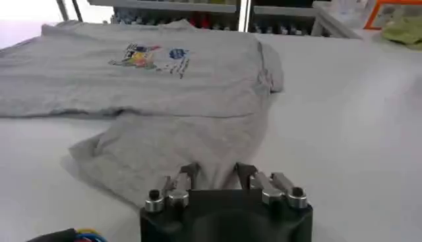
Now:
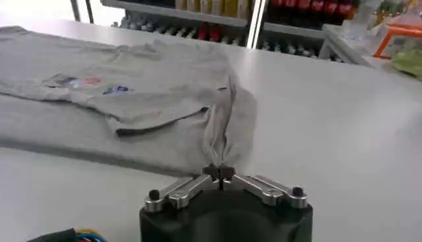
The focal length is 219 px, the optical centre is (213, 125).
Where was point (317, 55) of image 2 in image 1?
[309, 33]
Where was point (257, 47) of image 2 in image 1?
[249, 31]
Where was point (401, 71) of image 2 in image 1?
[392, 40]
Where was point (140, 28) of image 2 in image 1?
[131, 24]
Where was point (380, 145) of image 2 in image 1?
[369, 112]
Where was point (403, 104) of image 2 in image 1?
[392, 72]
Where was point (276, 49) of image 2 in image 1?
[268, 32]
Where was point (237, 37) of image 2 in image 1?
[228, 23]
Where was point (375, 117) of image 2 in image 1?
[365, 87]
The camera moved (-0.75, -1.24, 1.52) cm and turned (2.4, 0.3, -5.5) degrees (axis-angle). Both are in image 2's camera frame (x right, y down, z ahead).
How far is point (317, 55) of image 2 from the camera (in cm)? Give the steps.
In image 1: (309, 33)
Lens distortion: small
Without the rotation = (309, 33) rotated by (-2.4, -0.3, 5.5) degrees = (314, 53)
Shift in x = 314 − 317 = -3 px, too small to triangulate
Depth by eye ≈ 132.9 cm
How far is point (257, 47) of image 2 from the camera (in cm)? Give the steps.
In image 1: (249, 31)
Lens distortion: small
Without the rotation = (249, 31) rotated by (-2.4, -0.3, 5.5) degrees = (255, 45)
Shift in x = 255 − 257 = -2 px, too small to triangulate
Depth by eye ≈ 124.7 cm
